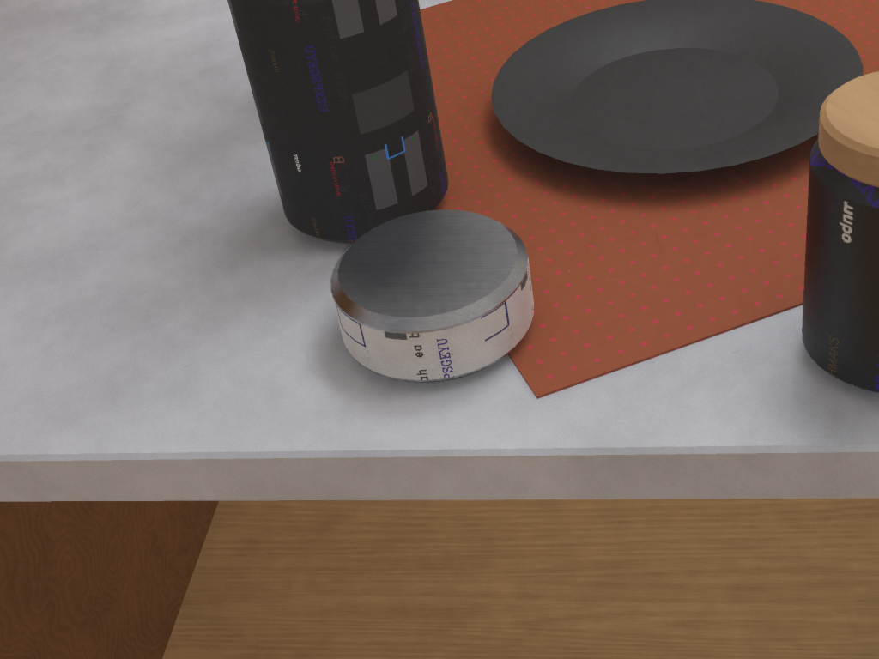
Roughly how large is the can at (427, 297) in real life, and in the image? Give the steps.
Actual size: about 8.2 cm
Edge pixels: (338, 320), (529, 272)
Size in pixels = sqrt((529 - 338)^2 + (320 - 272)^2) = 197 px
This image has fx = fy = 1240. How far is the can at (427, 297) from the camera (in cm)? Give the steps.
Depth = focal length * actual size / size in pixels = 1240 * 8.2 / 197 = 51.6 cm
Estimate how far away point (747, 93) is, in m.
0.655
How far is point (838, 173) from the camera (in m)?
0.432
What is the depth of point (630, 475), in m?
0.480
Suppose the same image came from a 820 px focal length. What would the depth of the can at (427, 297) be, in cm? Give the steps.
Depth = focal length * actual size / size in pixels = 820 * 8.2 / 197 = 34.1 cm
